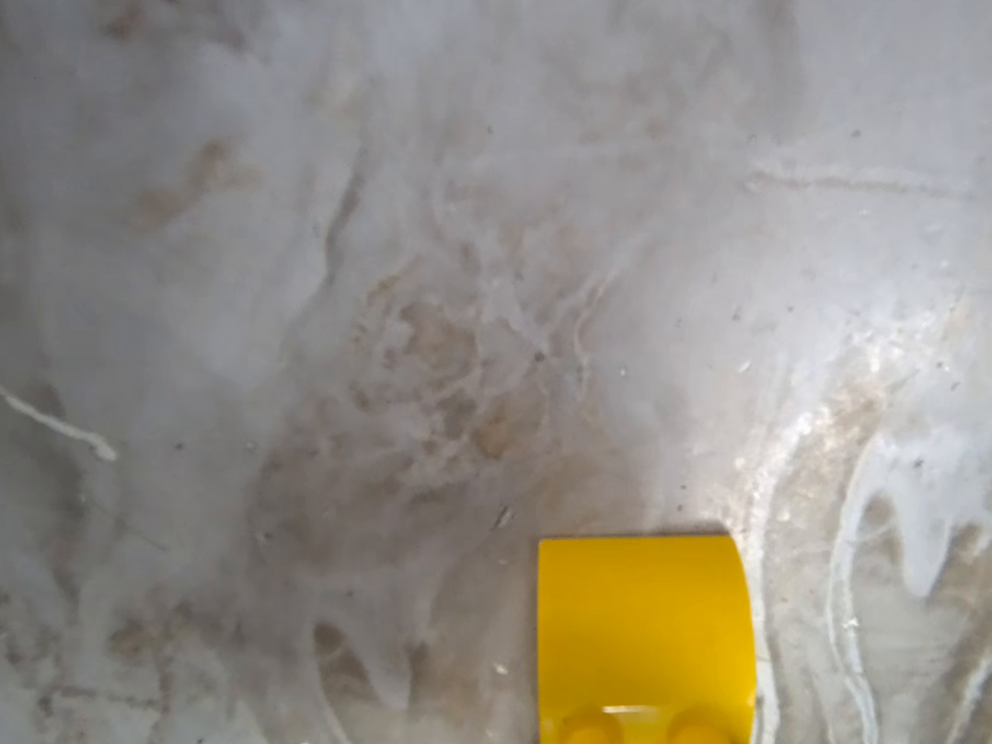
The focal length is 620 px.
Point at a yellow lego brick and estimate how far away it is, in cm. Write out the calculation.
Position in the image: (641, 604)
Opposite edges: (539, 712), (754, 708)
Size in the image = sqrt((754 - 539)**2 + (712 - 708)**2) = 215 px
Physical size ~ 3.2 cm
Depth = focal length * physical size / size in the image = 620 * 3.2 / 215 = 9.2 cm
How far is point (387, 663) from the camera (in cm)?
11.0
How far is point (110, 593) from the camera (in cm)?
10.3
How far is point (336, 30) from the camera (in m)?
0.08
